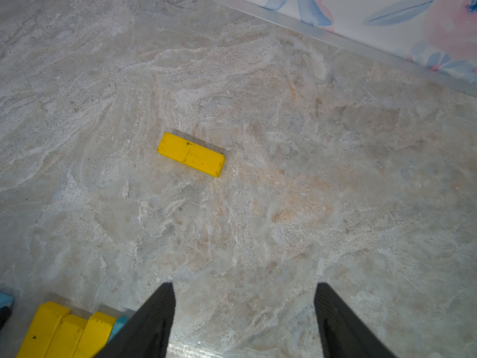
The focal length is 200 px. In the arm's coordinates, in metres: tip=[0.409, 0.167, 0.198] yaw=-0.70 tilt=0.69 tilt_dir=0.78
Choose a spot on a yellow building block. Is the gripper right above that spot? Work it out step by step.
Yellow building block: pixel (63, 345)
Going straight down, the gripper lands at: (238, 252)
Error right in the picture ≈ -0.201 m
Error up in the picture ≈ -0.096 m
Picture right, in the arm's axes = (cos(yaw), sin(yaw)) = (cos(-0.70), sin(-0.70)) = (0.765, -0.644)
Picture up, in the arm's axes = (-sin(yaw), cos(yaw)) = (0.644, 0.765)
Move = error right × picture right + error up × picture up = -0.201 × (0.765, -0.644) + (-0.096) × (0.644, 0.765) = (-0.216, 0.056) m
Target = tip + move = (0.409, 0.167) + (-0.216, 0.056) = (0.193, 0.223) m
Length of the move = √((-0.216)² + 0.056²) = 0.223 m
Lined up (within 0.02 m)? 0.223 ≥ 0.02, so no
